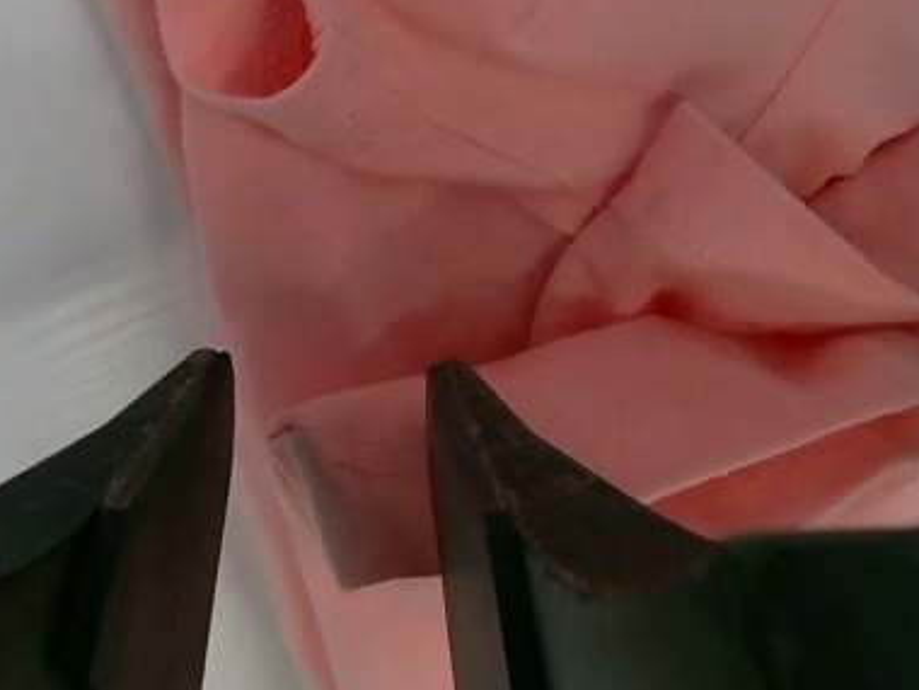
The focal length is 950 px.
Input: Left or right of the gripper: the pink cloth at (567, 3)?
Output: right
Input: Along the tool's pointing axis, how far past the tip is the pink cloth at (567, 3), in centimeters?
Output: 4.6
